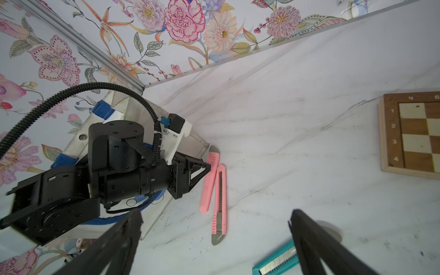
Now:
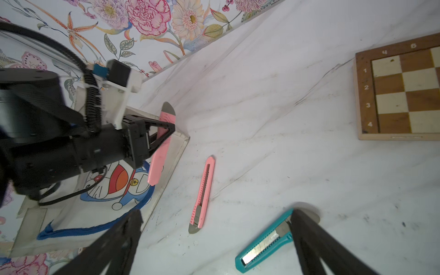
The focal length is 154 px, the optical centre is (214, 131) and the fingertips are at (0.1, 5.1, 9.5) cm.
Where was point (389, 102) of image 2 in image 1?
[413, 142]
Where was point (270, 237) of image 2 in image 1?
[291, 251]
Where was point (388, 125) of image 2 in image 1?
[413, 162]
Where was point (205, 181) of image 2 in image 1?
[224, 188]
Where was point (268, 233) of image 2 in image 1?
[289, 247]
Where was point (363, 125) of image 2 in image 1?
[389, 159]
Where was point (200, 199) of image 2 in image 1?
[218, 206]
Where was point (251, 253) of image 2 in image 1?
[269, 265]
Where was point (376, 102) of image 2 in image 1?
[402, 140]
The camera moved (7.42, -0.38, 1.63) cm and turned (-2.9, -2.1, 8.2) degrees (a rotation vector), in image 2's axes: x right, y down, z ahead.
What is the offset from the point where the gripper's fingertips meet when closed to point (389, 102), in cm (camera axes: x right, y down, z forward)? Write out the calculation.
Match in image 1: (413, 142)
Lens distortion: small
With the camera's turn undone = (413, 142) rotated by (2.9, 2.1, -8.2) degrees = (428, 104)
Disparity in x = 428 - 389 = 39 px
Pixels from centre = 428 - 214 = 214 px
Depth = (focal length * move right - pixels from centre * move ahead) / disparity = (154 * 7.42 - 214 * 1.63) / 39 = (1142.68 - 348.82) / 39 = 793.86 / 39 = 20.4 cm
Right of the camera ≈ 23.2 cm
Down from the camera ≈ -3.6 cm
From the fingertips = (right, down, depth) - fingertips = (23.2, -3.6, 20.4) - (0.1, 5.1, 9.5) = (23.1, -8.7, 10.9) cm
Between the fingers? no
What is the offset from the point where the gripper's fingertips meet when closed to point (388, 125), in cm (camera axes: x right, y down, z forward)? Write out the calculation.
Match in image 1: (413, 162)
Lens distortion: small
With the camera's turn undone = (413, 162) rotated by (2.9, 2.1, -8.2) degrees = (430, 125)
Disparity in x = 430 - 388 = 42 px
Pixels from centre = 430 - 214 = 216 px
Depth = (focal length * move right - pixels from centre * move ahead) / disparity = (154 * 7.42 - 216 * 1.63) / 42 = (1142.68 - 352.08) / 42 = 790.6 / 42 = 18.8 cm
Right of the camera = (x - centre x) * depth / focal length = (388 - 214) * 18.8 / 154 = 21.2 cm
Down from the camera = (y - centre y) * depth / focal length = (125 - 131) * 18.8 / 154 = -0.7 cm
From the fingertips = (right, down, depth) - fingertips = (21.2, -0.7, 18.8) - (0.1, 5.1, 9.5) = (21.1, -5.8, 9.3) cm
Between the fingers? no
